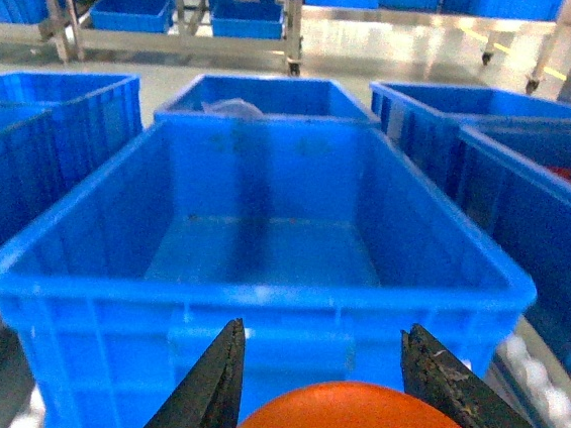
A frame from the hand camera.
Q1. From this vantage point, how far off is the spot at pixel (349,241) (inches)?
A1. 24.2 inches

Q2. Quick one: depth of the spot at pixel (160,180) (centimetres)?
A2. 55.8 centimetres

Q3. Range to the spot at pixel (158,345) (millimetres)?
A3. 227 millimetres

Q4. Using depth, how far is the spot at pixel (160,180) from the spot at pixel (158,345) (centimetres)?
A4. 36.7 centimetres

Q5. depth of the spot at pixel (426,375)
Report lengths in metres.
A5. 0.084 metres

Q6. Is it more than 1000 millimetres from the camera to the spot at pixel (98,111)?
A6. no

